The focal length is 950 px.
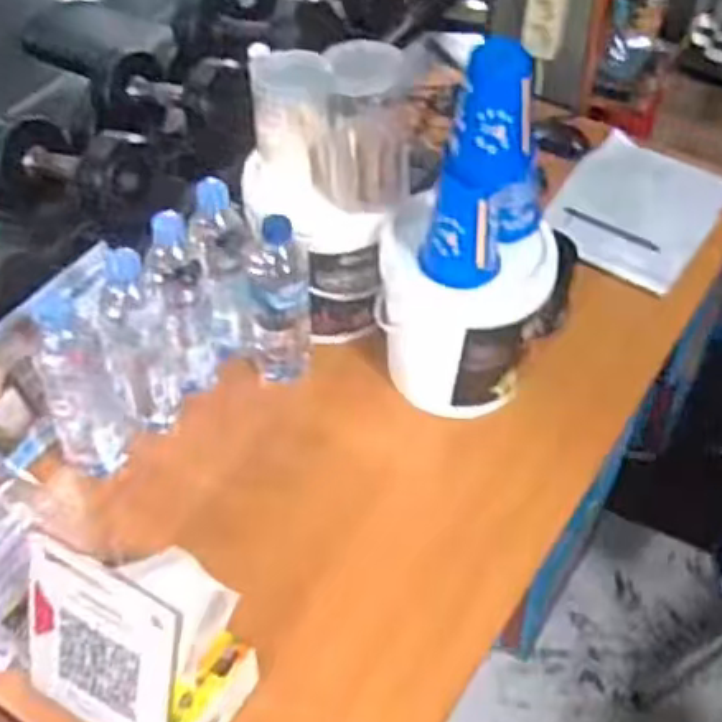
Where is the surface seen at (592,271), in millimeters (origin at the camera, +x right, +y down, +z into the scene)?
(340, -132, 1376)

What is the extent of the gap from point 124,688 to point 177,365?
0.383 m

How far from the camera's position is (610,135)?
1.634 metres

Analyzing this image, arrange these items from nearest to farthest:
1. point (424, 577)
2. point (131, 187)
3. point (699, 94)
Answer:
point (424, 577) → point (131, 187) → point (699, 94)

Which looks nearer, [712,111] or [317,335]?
[317,335]

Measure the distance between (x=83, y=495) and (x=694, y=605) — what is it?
1365 mm

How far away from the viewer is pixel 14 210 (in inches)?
55.56

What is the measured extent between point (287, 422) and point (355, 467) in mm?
106

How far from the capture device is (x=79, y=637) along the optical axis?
2.725 ft

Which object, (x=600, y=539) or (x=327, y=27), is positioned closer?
(x=327, y=27)

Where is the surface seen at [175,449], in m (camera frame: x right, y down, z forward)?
(-0.217, 0.103, 1.146)

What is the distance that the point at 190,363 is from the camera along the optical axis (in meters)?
1.124

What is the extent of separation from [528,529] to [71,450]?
0.512 meters

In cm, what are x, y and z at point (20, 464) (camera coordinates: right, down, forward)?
(-37.2, 11.2, 108.1)

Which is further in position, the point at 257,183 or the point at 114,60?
the point at 114,60

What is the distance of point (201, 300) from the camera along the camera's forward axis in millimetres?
1120

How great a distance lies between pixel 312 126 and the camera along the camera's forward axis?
1118 millimetres

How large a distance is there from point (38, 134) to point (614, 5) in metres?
0.998

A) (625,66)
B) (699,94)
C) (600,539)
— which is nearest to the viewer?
(625,66)

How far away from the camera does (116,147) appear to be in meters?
1.275

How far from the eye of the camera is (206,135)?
1.444 m

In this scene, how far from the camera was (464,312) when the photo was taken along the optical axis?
105.6 centimetres

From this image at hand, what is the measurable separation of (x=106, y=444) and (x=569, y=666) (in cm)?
112.1
